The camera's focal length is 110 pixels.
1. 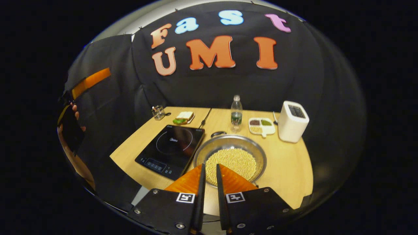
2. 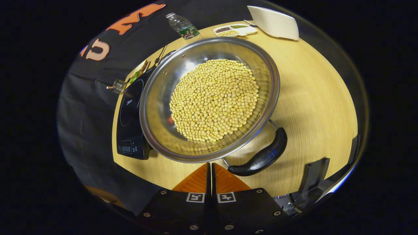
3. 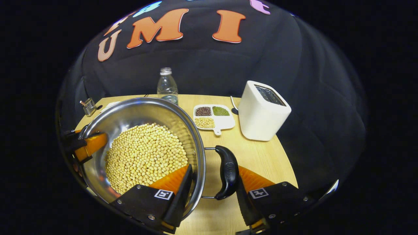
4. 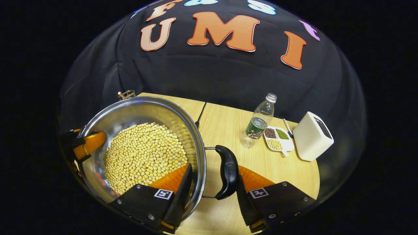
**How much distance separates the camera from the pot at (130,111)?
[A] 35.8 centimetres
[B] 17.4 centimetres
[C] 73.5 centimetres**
B

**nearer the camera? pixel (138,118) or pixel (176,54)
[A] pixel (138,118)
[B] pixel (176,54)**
A

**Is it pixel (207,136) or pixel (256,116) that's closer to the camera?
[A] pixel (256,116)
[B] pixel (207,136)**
A

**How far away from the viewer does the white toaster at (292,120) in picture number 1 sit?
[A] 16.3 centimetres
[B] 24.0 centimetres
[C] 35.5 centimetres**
C

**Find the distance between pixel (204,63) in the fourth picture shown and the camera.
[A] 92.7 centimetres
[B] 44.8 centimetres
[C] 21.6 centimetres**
B

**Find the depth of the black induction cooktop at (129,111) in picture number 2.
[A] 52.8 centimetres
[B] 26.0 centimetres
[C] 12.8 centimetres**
B

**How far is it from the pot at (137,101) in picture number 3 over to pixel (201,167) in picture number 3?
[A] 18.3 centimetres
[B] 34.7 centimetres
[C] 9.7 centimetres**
A

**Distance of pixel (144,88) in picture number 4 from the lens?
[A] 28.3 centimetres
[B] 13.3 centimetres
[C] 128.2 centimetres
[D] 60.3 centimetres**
D

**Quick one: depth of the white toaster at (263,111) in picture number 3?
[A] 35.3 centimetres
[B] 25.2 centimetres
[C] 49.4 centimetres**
B

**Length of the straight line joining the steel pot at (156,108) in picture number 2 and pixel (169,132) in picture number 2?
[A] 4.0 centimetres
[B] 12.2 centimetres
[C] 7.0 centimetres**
C

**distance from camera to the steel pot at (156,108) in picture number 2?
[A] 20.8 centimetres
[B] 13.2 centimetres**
A

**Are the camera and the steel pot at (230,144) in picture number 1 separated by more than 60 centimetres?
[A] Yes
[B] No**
B

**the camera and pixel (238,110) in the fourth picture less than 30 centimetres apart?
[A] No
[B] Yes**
A

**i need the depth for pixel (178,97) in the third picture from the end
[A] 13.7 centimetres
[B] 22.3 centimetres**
B

